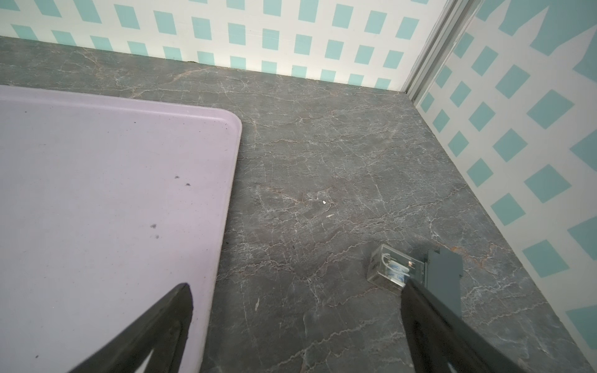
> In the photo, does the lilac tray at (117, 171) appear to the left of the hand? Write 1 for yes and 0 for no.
1
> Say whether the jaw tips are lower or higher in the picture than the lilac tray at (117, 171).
In the picture, the jaw tips appear lower than the lilac tray at (117, 171).
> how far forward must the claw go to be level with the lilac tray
The lilac tray: 0.122 m.
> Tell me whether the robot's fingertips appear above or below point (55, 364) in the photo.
In the photo, the robot's fingertips are above point (55, 364).
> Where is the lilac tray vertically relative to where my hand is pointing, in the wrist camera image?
Target offset 0.004 m up.
